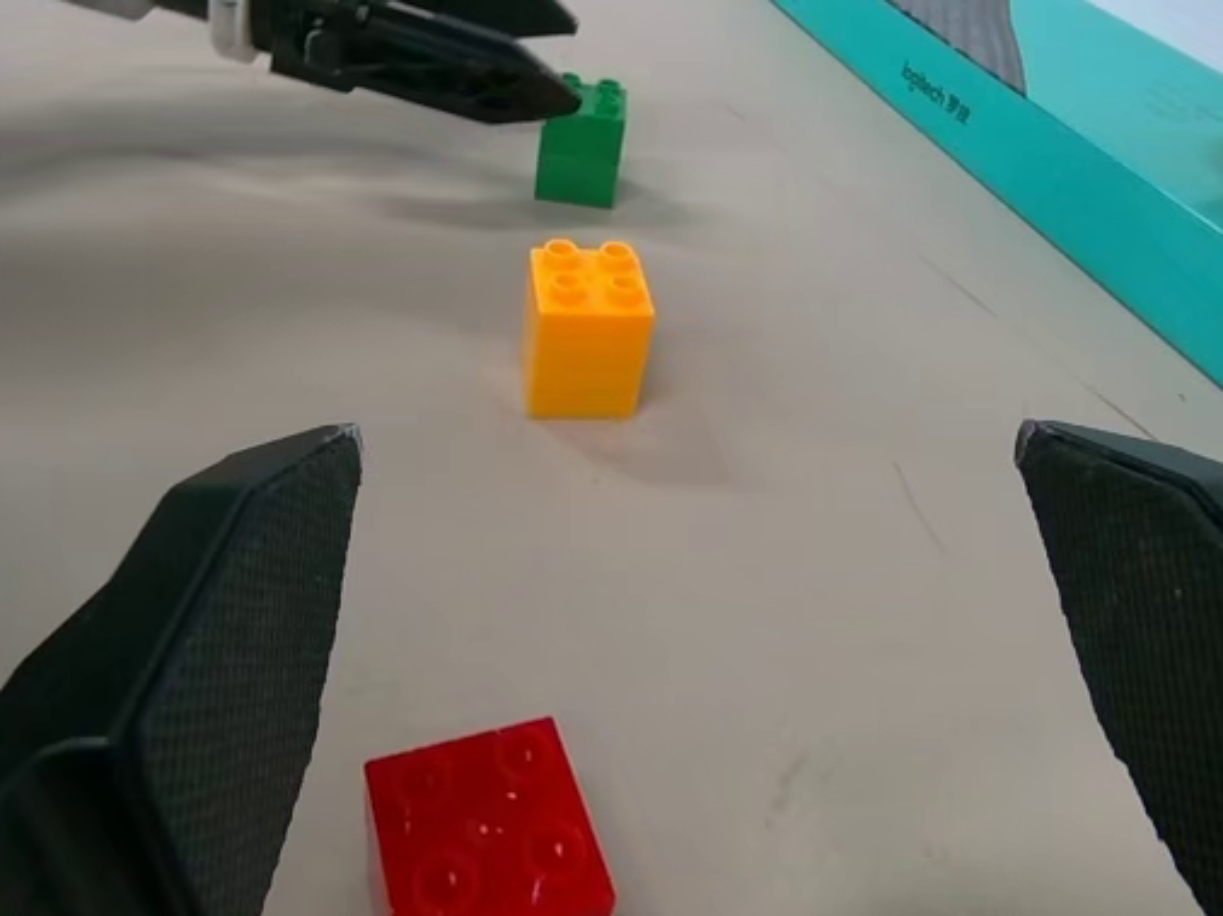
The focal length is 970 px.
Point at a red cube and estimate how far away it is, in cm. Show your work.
Pixel: (487, 839)
Edges: (379, 860), (593, 823)
Span in the image = sqrt((593 - 379)**2 + (860 - 823)**2) = 217 px
Actual span ~ 3.0 cm
Distance from the camera = focal length * actual span / span in the image = 970 * 3.0 / 217 = 13.4 cm
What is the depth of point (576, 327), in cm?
24.1
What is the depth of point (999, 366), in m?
0.31
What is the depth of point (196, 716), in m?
0.06
